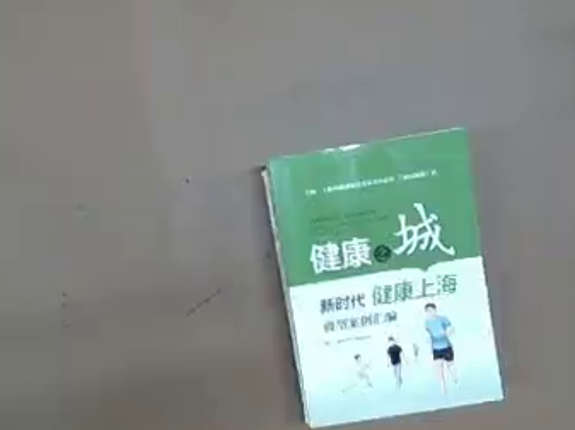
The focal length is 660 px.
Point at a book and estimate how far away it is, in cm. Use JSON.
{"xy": [376, 231], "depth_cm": 57.5}
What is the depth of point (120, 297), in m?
0.614
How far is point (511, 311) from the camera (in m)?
0.622
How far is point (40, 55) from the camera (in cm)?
60.5
